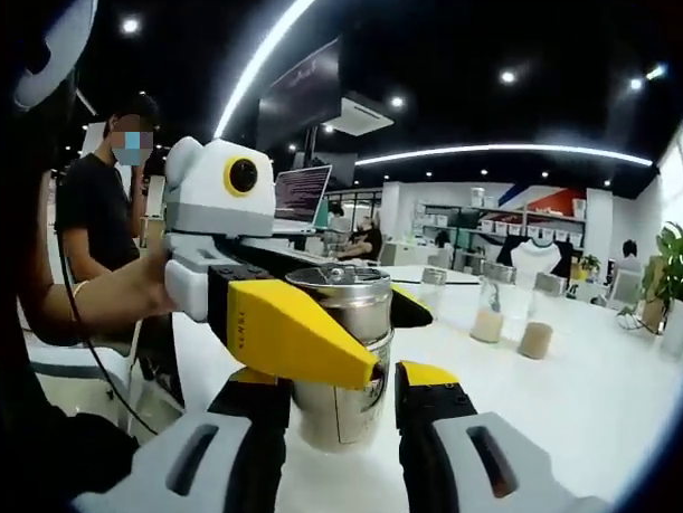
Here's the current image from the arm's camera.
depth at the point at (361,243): 8.4 ft
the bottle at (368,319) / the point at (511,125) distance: 13.5 ft
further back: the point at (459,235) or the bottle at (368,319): the point at (459,235)
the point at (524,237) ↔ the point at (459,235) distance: 9.3 ft
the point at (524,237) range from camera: 3.3 ft
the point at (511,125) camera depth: 8.2 ft
